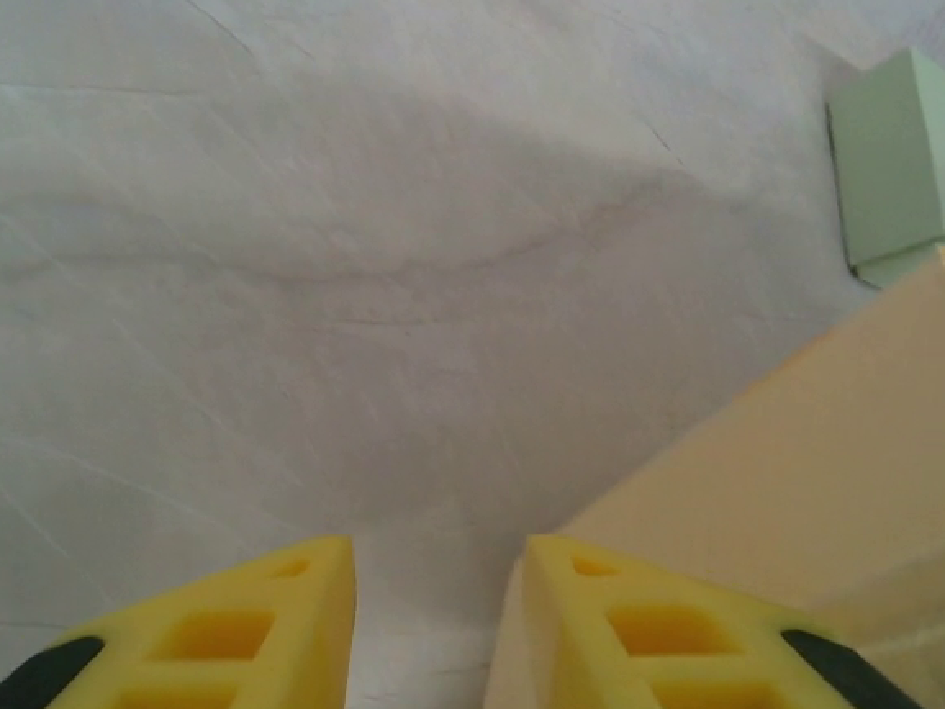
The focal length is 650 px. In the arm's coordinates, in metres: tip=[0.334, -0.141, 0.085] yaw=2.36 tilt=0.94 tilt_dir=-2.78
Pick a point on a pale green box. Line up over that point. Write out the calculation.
Pale green box: pixel (899, 118)
Where the gripper would land: (296, 571)
Error right in the image ≈ 0.254 m
Error up in the image ≈ 0.191 m
Image right, in the arm's axes = (cos(yaw), sin(yaw)) = (cos(2.36), sin(2.36)) = (-0.710, 0.704)
Image up, in the arm's axes = (-sin(yaw), cos(yaw)) = (-0.704, -0.710)
Move = error right × image right + error up × image up = 0.254 × (-0.710, 0.704) + 0.191 × (-0.704, -0.710) = (-0.315, 0.043) m
Goal = tip + move = (0.334, -0.141) + (-0.315, 0.043) = (0.019, -0.098) m
Length of the move = √((-0.315)² + 0.043²) = 0.318 m
Lined up already (within 0.02 m)? 0.318 ≥ 0.02, so no
